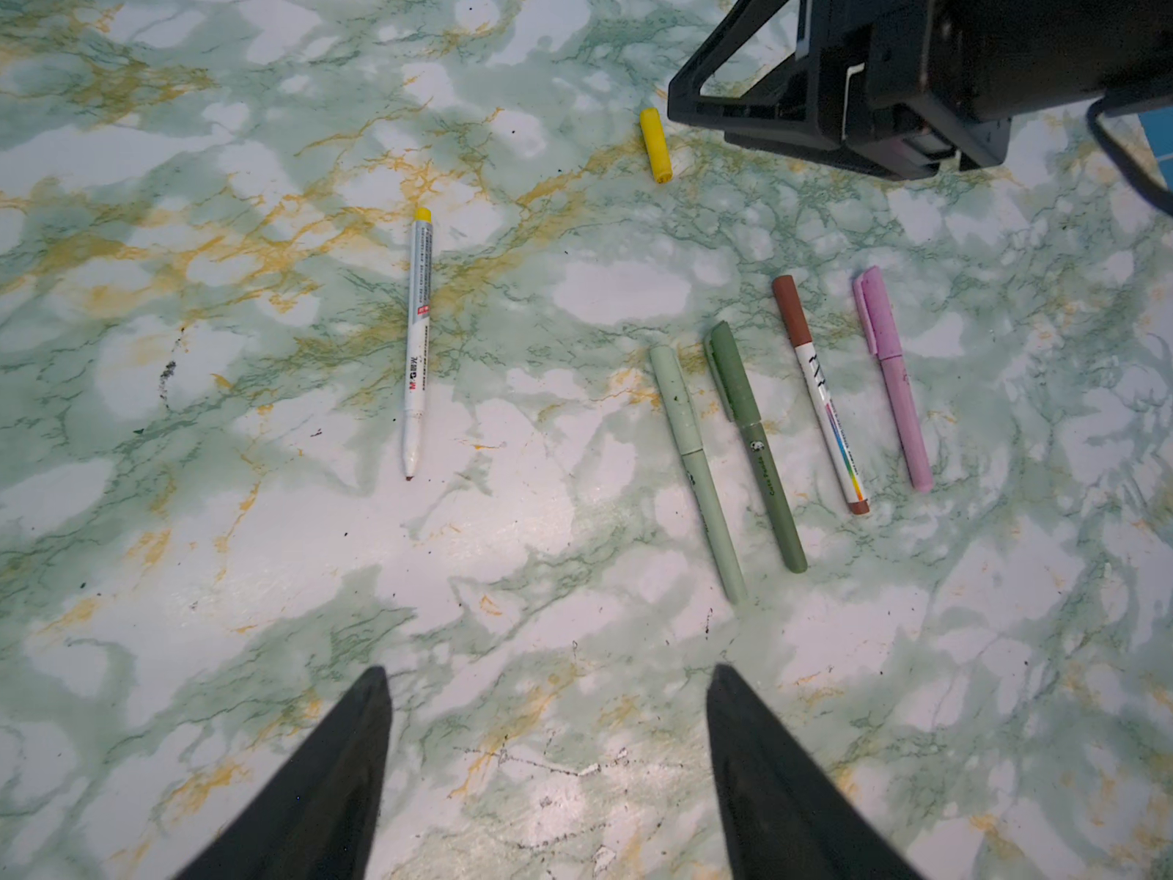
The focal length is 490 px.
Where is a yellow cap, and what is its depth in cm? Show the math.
Location: (650, 120)
Edge pixels: (647, 109), (665, 182)
Size in pixels = √((665 − 647)² + (182 − 109)²) = 75 px
True size ≈ 4.4 cm
Depth = focal length × true size / size in pixels = 490 × 4.4 / 75 = 28.7 cm
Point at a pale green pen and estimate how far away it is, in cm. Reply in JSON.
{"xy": [665, 358], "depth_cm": 27.2}
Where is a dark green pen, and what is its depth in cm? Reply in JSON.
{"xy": [729, 371], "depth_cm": 28.1}
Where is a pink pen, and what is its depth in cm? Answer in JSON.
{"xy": [870, 295], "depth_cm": 32.1}
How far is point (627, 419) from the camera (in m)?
0.271
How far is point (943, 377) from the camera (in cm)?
33.4
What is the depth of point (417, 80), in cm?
27.7
